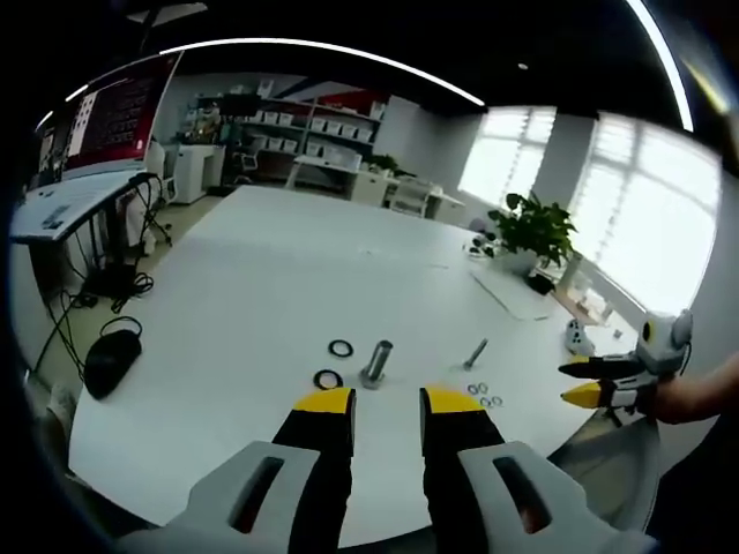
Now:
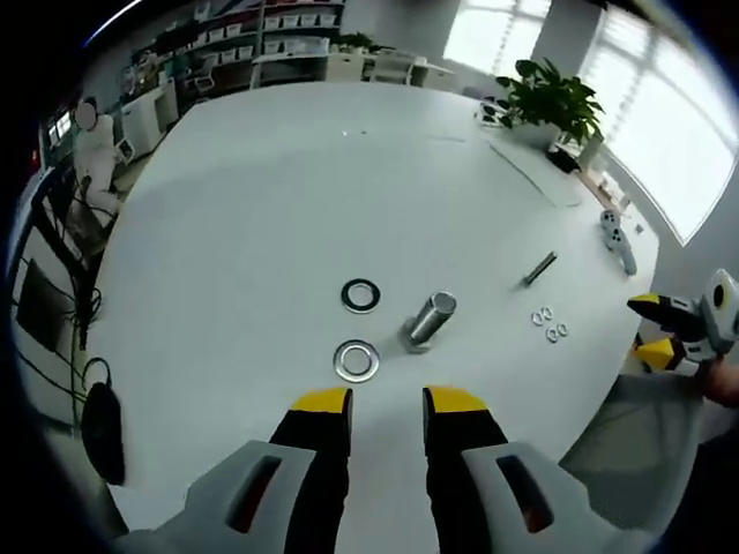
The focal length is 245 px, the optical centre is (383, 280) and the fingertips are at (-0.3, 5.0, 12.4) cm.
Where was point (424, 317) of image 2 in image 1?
[375, 357]
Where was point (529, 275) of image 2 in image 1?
[469, 359]
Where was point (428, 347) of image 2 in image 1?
[379, 385]
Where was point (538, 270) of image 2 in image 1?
[475, 354]
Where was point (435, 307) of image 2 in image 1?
[381, 347]
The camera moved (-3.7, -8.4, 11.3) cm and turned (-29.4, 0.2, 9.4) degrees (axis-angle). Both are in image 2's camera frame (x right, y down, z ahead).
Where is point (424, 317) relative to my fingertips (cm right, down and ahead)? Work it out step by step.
Same point in image 1: (375, 357)
Lens distortion: small
With the camera's turn undone = (375, 357) rotated by (29.4, -0.2, -9.4) degrees = (376, 229)
Shift in y = 229 - 317 = -88 px
Pixels from centre = 229 - 280 = -51 px
Depth = (focal length * move down - pixels from centre * move ahead) / shift = (245 * (-8.4) - (-51) * 11.3) / (-88) = (-2058 - (-576.3)) / (-88) = -1481.7 / (-88) = 16.8 cm
Right of the camera = (x - centre x) * depth / focal length = (424 - 383) * 16.8 / 245 = 2.8 cm
Down from the camera = (y - centre y) * depth / focal length = (317 - 280) * 16.8 / 245 = 2.5 cm
From the fingertips = (right, down, depth) - fingertips = (2.8, 2.5, 16.8) - (-0.3, 5.0, 12.4) = (3.1, -2.5, 4.4) cm
Between the fingers? no
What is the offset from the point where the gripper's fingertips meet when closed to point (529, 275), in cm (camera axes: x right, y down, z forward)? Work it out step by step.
Same point in image 1: (469, 359)
Lens distortion: too large to triangulate
Depth ~ 26.7 cm
Right of the camera ~ 18.1 cm
Down from the camera ~ -0.7 cm
From the fingertips = (right, down, depth) - fingertips = (18.1, -0.7, 26.7) - (-0.3, 5.0, 12.4) = (18.4, -5.7, 14.3) cm
Between the fingers? no
